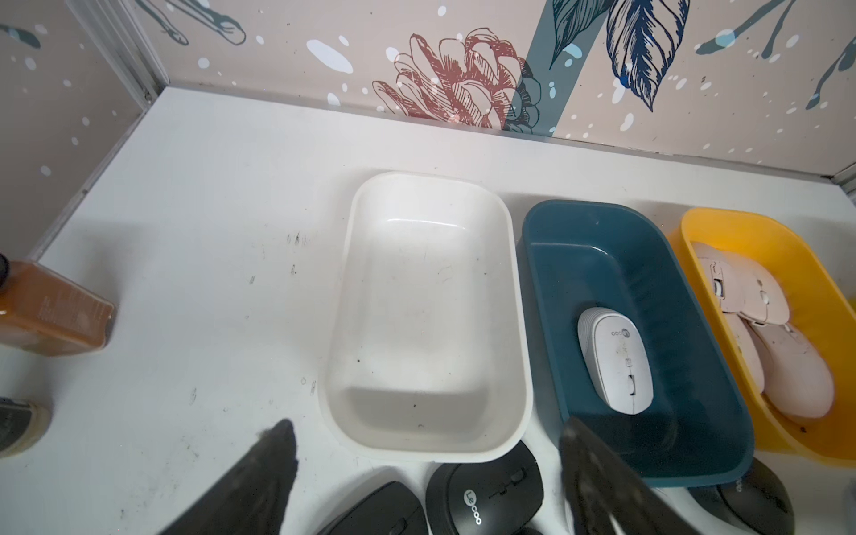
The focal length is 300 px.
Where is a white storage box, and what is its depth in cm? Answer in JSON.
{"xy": [426, 381], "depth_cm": 28.5}
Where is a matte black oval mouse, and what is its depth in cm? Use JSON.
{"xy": [388, 513], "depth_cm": 22.0}
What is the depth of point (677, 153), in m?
0.54
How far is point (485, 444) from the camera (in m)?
0.23
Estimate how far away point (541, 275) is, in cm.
35.5
